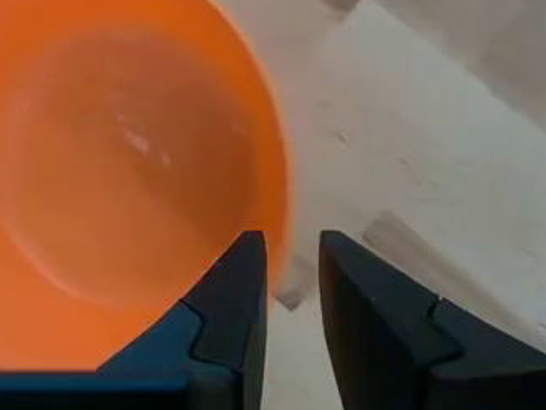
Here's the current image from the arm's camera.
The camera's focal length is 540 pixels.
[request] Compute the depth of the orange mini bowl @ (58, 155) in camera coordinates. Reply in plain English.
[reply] 6.6 inches from the camera.
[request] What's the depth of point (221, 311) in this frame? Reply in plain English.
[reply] I'd estimate 2.8 inches.
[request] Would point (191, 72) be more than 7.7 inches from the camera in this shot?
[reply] no
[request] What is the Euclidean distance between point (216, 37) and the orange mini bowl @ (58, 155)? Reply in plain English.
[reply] I'd say 2.5 inches.
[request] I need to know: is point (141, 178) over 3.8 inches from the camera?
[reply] yes
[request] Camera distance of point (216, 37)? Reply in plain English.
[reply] Looks like 5.9 inches.
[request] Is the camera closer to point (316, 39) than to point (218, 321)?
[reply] no
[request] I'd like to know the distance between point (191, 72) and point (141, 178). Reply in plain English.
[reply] I'd say 1.4 inches.
